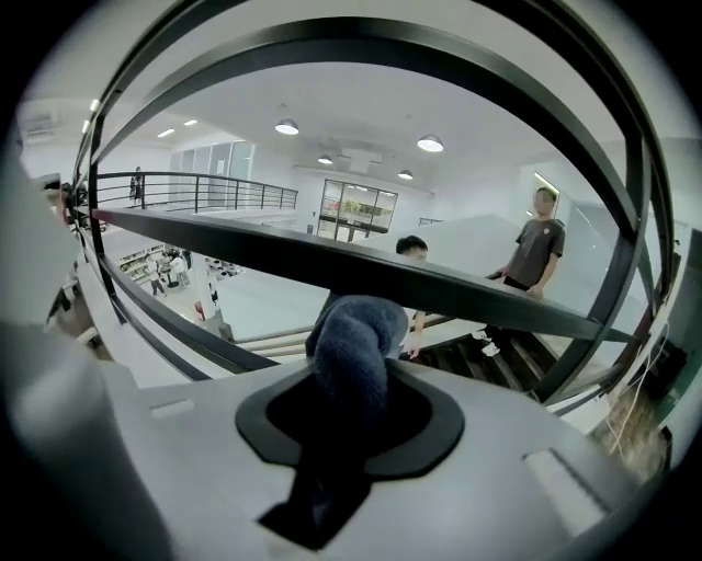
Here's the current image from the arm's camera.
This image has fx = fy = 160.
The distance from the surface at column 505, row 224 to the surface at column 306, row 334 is 2.66 meters.
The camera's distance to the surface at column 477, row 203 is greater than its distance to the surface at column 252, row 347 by 0.60 meters.
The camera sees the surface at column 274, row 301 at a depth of 2.02 meters.
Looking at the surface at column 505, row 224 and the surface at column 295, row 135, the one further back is the surface at column 295, row 135.
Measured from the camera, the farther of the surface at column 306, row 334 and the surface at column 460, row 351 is the surface at column 306, row 334.
